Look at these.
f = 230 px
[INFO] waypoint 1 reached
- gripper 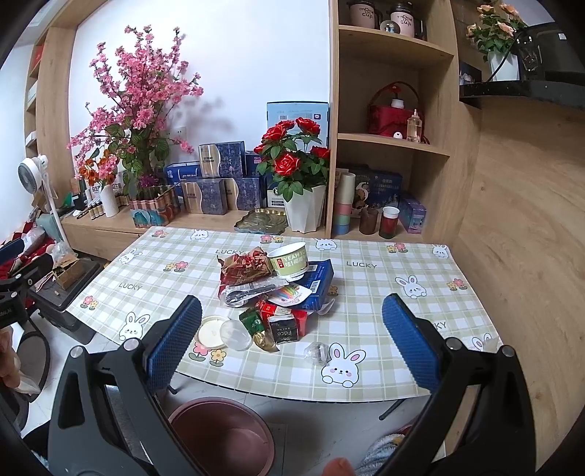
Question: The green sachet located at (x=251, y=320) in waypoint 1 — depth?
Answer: 40.9 cm or so.

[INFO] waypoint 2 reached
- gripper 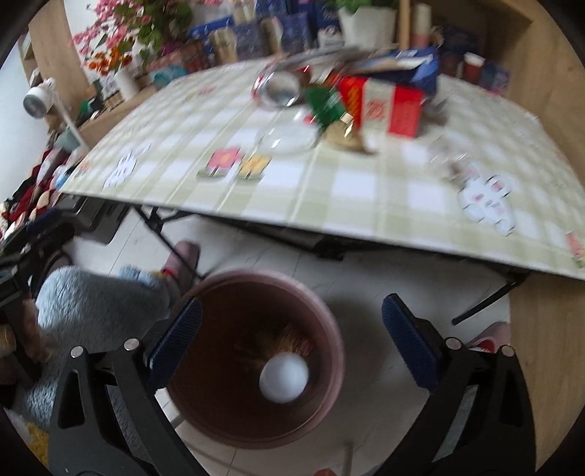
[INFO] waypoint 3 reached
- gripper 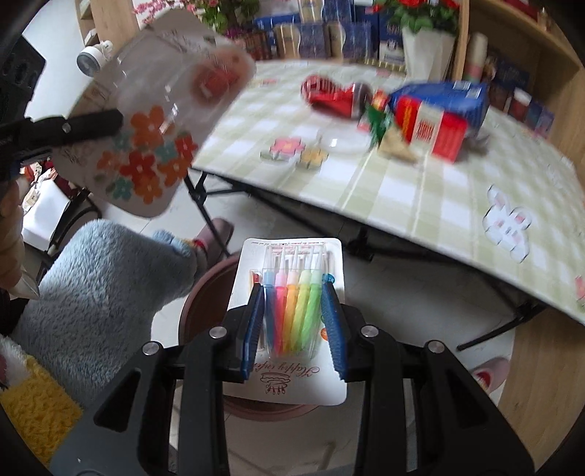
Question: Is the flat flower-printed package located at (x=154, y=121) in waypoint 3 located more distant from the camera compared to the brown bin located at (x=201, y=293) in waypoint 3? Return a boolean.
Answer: False

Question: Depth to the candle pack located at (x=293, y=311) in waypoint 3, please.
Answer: Roughly 11.8 cm.

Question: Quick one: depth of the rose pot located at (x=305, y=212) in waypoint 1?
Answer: About 81.4 cm.

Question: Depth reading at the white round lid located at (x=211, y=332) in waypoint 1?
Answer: Around 42.7 cm.

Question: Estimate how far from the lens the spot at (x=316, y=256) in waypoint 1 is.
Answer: Depth: 68.8 cm.

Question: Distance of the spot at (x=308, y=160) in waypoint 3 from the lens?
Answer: Roughly 23.7 cm.

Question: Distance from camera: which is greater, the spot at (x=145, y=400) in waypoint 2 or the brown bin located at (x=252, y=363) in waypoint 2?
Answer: It's the brown bin located at (x=252, y=363) in waypoint 2.

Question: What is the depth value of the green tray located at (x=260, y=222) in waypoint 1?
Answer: 95.2 cm, roughly.

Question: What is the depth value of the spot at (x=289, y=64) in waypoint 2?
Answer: Roughly 19.7 cm.

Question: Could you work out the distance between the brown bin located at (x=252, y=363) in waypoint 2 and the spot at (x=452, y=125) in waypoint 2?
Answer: That's roughly 55.4 cm.

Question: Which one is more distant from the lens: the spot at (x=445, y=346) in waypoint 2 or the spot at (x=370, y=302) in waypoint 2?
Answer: I think the spot at (x=370, y=302) in waypoint 2.

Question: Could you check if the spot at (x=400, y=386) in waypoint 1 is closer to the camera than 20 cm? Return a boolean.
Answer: False

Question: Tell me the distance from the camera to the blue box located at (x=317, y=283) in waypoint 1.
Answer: Close to 44.7 cm.

